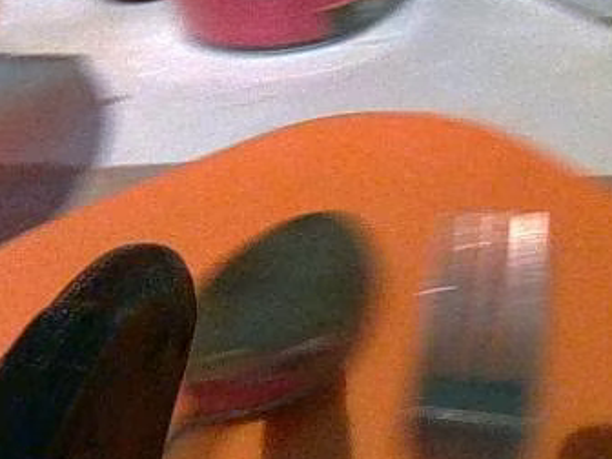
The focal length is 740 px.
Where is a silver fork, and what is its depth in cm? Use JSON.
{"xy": [481, 297], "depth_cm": 15.8}
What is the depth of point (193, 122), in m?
0.266
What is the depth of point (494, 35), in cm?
29.9
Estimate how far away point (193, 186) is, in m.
0.199
